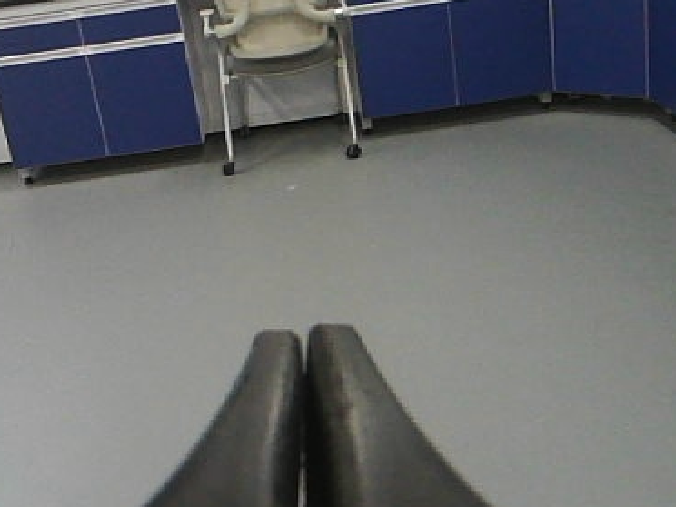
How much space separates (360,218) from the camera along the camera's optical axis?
2859mm

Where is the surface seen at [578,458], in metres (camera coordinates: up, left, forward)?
(-0.353, -0.416, 1.632)

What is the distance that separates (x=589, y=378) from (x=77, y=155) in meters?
2.387

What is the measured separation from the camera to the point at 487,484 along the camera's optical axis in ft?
5.265

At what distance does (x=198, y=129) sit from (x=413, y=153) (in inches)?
35.06

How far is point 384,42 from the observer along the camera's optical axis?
139.79 inches

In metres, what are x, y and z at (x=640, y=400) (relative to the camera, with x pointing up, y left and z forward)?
(-0.274, -0.568, 1.767)

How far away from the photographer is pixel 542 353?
1.957 m

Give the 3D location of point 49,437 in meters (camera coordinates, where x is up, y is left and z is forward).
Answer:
(-0.387, 0.612, 1.943)

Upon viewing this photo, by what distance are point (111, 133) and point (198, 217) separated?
0.741m

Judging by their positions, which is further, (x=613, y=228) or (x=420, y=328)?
(x=613, y=228)

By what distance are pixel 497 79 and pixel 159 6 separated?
1380mm

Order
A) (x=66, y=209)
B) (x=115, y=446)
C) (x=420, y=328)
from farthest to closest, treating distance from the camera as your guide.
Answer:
(x=66, y=209) → (x=420, y=328) → (x=115, y=446)

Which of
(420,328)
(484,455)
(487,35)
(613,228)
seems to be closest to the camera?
(484,455)

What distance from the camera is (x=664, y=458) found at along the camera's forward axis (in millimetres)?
1612

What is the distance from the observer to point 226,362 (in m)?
2.118

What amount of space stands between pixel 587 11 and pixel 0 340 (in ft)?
7.844

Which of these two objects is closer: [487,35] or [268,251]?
[268,251]

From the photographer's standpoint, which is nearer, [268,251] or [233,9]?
[268,251]

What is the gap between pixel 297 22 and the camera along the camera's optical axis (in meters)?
3.310

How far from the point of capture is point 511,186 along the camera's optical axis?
115.56 inches

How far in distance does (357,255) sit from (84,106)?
148.8cm

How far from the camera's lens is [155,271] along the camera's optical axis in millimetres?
2629
